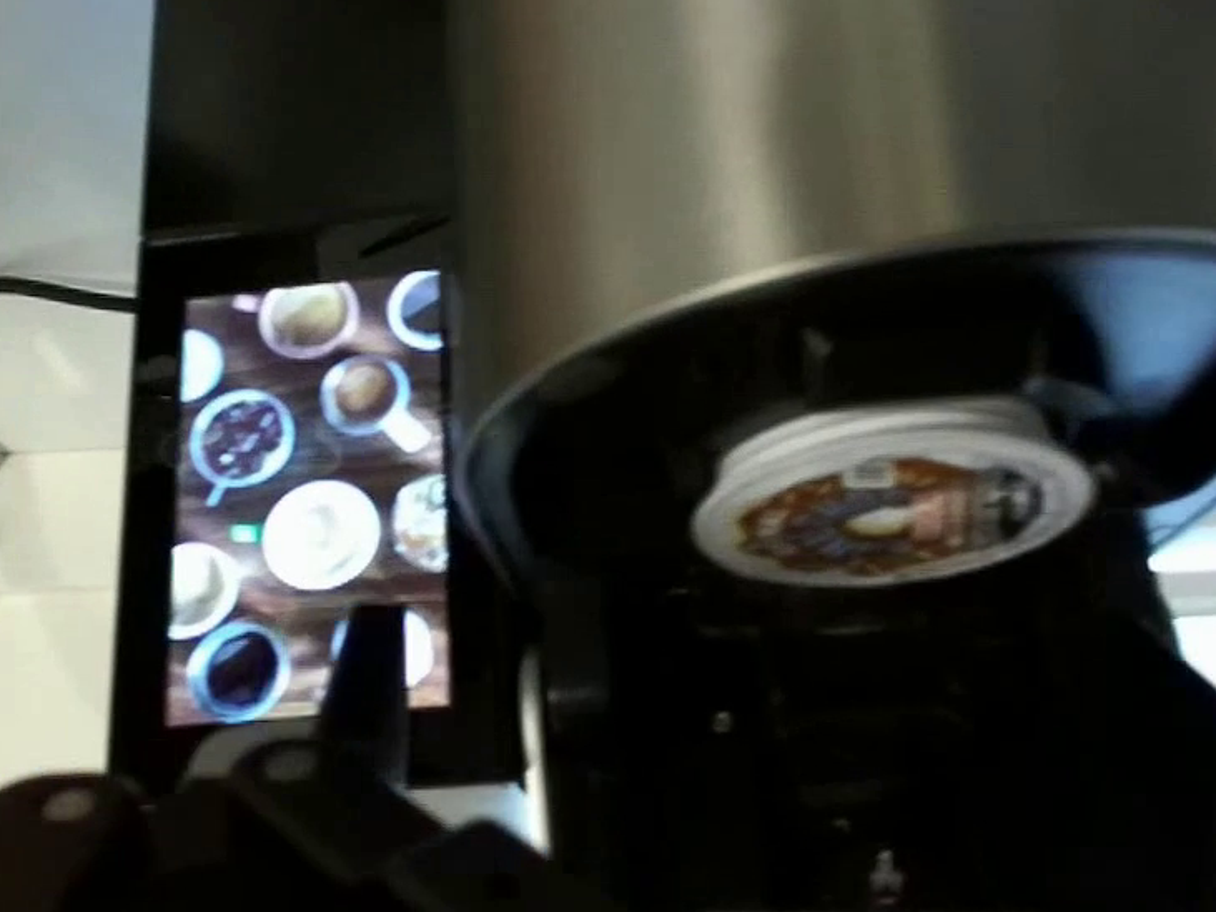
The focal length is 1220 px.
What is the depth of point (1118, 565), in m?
0.21
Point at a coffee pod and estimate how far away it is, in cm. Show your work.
Pixel: (882, 495)
Endpoints: (692, 517), (1090, 473)
Span in pixels = sqrt((1090 - 692)^2 + (517 - 473)^2) = 400 px
Actual span: about 5.0 cm
Distance = focal length * actual span / span in pixels = 1220 * 5.0 / 400 = 15.2 cm
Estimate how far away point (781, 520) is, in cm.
16.7
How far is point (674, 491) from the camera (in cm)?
18.6
